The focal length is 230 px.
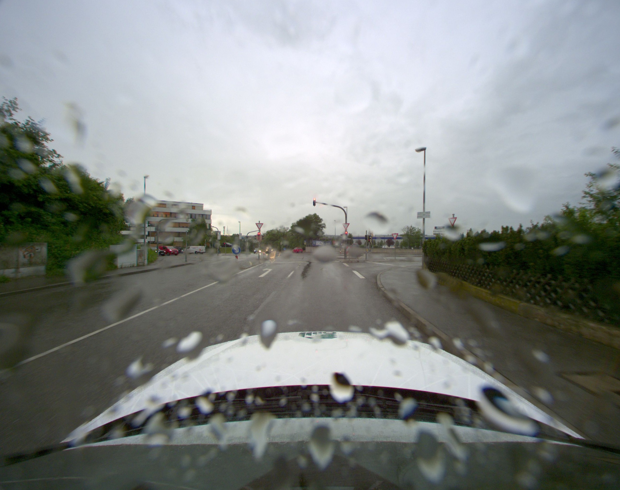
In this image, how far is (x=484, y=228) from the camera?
6.31m

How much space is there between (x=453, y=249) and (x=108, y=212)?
22.9 meters

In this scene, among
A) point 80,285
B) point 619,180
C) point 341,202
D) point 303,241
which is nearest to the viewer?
point 619,180

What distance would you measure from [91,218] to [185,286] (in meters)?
14.5

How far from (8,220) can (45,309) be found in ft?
37.9

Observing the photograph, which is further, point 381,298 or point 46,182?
point 46,182

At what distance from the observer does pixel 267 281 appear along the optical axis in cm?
998

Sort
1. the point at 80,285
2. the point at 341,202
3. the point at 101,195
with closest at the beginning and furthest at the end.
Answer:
the point at 80,285, the point at 101,195, the point at 341,202

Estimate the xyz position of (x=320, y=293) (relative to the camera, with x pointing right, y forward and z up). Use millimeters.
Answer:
(198, 7372, -1558)

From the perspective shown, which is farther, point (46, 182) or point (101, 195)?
point (101, 195)

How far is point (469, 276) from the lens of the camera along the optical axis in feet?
21.0

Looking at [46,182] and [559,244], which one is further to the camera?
[46,182]

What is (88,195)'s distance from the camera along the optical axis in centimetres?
1652

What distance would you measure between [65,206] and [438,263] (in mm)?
21857

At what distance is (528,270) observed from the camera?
4.60 metres

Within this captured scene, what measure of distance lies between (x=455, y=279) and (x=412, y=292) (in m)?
1.58

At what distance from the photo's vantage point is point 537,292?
13.7ft

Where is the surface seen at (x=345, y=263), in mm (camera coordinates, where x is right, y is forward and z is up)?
(2653, 19991, -1675)

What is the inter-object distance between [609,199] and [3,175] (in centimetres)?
2234

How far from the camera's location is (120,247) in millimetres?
15776

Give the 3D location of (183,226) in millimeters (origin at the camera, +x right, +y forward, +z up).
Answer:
(-44160, 78261, 5611)

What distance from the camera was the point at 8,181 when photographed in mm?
10960

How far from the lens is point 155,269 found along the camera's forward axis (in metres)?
15.3
